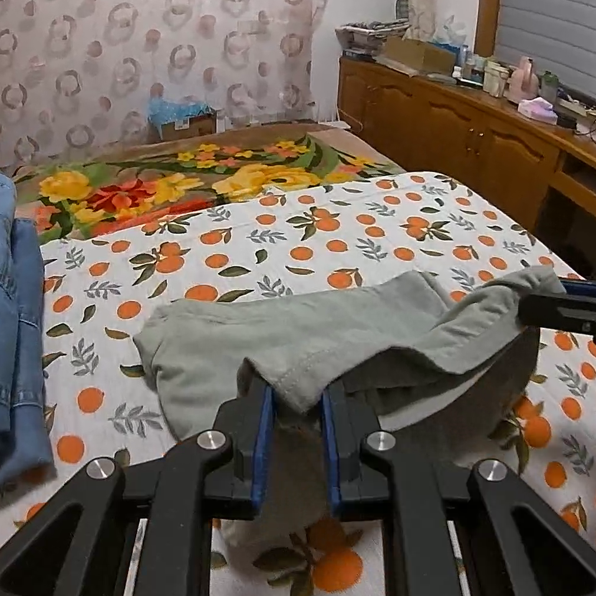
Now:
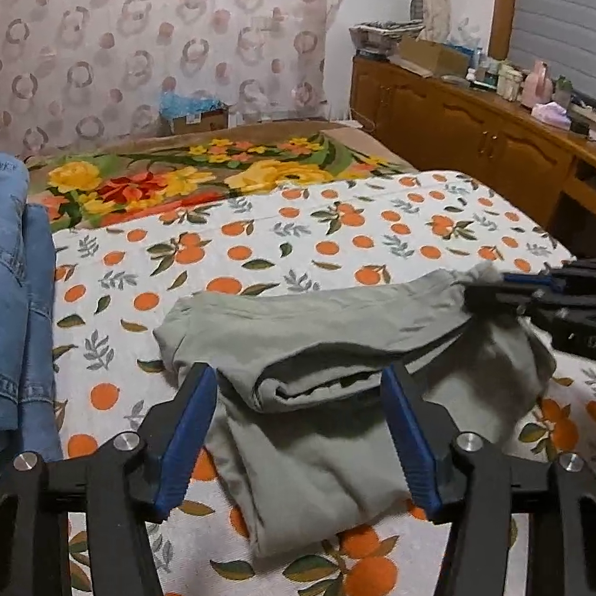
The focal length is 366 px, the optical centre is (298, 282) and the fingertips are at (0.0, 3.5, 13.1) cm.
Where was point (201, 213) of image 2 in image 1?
[181, 222]
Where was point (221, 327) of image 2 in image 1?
[197, 332]
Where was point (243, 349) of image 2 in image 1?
[217, 353]
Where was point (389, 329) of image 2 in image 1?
[361, 330]
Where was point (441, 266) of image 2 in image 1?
[414, 268]
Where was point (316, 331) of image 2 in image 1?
[288, 333]
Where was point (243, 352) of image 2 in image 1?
[216, 356]
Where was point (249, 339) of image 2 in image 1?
[223, 343]
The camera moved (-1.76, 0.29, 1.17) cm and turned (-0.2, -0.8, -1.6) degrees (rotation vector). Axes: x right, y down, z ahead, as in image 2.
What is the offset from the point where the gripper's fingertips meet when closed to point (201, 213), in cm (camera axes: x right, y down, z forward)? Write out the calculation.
Match in image 1: (181, 222)
Lens distortion: too large to triangulate
Estimated depth ~ 35.5 cm
Right of the camera ~ -9.8 cm
Down from the camera ~ -7.0 cm
From the fingertips = (right, down, depth) - fingertips = (-9.8, -7.0, 35.5) - (0.0, 3.5, 13.1) = (-9.8, -10.5, 22.4) cm
If I closed now, would that point be between the fingertips? no
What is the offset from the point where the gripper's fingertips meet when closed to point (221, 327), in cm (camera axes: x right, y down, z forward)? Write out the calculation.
Match in image 1: (197, 332)
Lens distortion: too large to triangulate
Estimated depth ~ 21.1 cm
Right of the camera = (x - centre x) * depth / focal length = (221 - 298) * 21.1 / 366 = -4.4 cm
Down from the camera = (y - centre y) * depth / focal length = (327 - 282) * 21.1 / 366 = 2.6 cm
From the fingertips = (right, down, depth) - fingertips = (-4.4, 2.6, 21.1) - (0.0, 3.5, 13.1) = (-4.4, -0.9, 8.0) cm
If I closed now, would that point be between the fingertips? no
